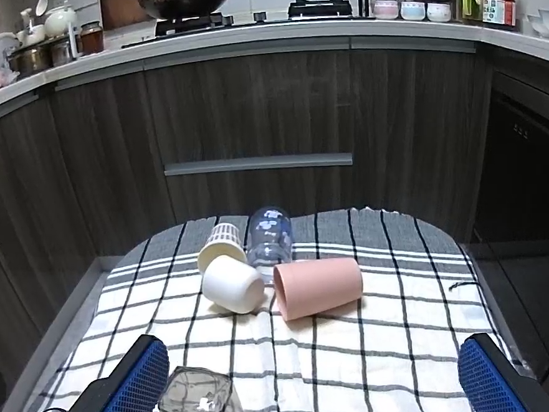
1. Is the plain white paper cup near (x=232, y=283) narrow enough for the jaws at an opening of 55 mm?
A: No
B: Yes
A
2. How should the plain white paper cup near (x=232, y=283) be displaced, using the camera's left/right, up/down and forward/back directions, so that it sits where the pink cup near (x=308, y=286) is?
A: 98 mm left, 1 mm down, 15 mm back
B: 98 mm right, 1 mm down, 15 mm back
B
